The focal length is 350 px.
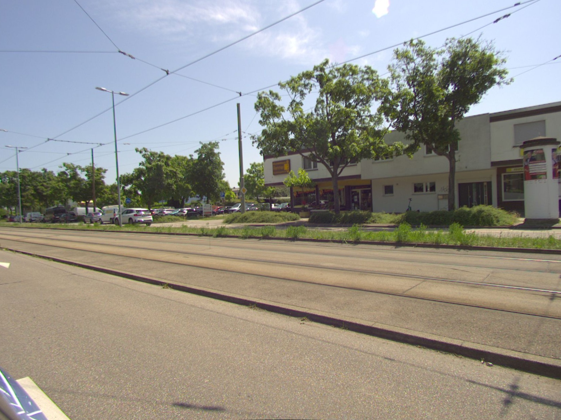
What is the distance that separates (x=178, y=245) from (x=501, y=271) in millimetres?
11451

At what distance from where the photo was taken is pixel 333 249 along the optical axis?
11.1 metres

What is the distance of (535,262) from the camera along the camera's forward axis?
7542 mm

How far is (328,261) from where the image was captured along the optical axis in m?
8.76

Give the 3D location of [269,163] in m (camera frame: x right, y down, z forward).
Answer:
(-1.14, -4.92, 38.19)

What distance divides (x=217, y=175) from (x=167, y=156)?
268 inches

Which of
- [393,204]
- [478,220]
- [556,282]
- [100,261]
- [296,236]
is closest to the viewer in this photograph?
[556,282]

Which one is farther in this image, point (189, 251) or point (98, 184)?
point (98, 184)

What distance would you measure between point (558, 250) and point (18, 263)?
15.6m

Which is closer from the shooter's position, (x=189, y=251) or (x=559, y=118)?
(x=189, y=251)

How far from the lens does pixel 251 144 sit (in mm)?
25401

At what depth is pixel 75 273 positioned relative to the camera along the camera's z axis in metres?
9.32

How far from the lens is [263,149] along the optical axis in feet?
77.9

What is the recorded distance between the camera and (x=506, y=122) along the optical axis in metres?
23.5

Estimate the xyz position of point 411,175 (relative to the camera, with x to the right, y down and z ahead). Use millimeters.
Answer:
(10473, -2696, 27901)

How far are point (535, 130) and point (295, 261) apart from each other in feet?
72.6

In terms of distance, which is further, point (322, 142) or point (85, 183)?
point (85, 183)

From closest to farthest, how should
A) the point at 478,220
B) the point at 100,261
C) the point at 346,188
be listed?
1. the point at 100,261
2. the point at 478,220
3. the point at 346,188

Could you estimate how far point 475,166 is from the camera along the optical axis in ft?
81.5

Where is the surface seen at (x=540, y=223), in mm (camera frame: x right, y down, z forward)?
(12607, 633, 16849)

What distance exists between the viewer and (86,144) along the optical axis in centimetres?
2120

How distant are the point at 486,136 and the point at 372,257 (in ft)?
66.8

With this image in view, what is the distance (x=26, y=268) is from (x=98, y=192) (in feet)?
163
